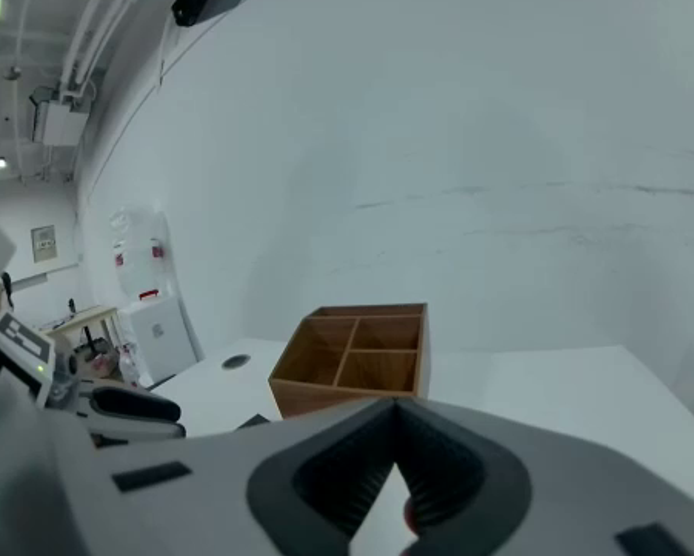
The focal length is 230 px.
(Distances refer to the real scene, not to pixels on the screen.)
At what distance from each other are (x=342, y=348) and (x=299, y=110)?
0.709 m

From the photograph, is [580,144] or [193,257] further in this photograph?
[193,257]

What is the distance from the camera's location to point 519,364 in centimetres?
30.7

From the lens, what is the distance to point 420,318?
0.979ft

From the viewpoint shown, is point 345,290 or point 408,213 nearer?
point 408,213

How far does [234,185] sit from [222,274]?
1.191 ft

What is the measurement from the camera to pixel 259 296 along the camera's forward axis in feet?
2.846

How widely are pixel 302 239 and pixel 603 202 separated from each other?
83.3 cm

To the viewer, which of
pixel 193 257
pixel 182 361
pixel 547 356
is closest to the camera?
pixel 547 356

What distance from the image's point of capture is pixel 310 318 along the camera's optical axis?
375 mm

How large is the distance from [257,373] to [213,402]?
0.345ft

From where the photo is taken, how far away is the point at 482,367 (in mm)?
331

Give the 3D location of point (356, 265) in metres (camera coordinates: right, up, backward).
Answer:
(0.025, 0.035, -0.659)

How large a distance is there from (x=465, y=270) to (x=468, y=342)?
202 millimetres

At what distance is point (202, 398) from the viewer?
389 mm

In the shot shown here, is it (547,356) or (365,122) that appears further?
(365,122)

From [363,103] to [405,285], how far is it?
51.4cm

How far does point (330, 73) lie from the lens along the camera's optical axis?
1.897ft

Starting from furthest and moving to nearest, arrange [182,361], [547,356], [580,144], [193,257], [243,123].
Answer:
[182,361], [193,257], [243,123], [580,144], [547,356]

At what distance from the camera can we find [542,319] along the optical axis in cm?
45.4

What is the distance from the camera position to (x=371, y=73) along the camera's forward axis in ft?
1.724

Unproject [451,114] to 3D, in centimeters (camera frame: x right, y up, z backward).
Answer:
(23.9, 40.5, -46.3)

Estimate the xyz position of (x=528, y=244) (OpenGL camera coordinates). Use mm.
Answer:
(423, 84, -442)
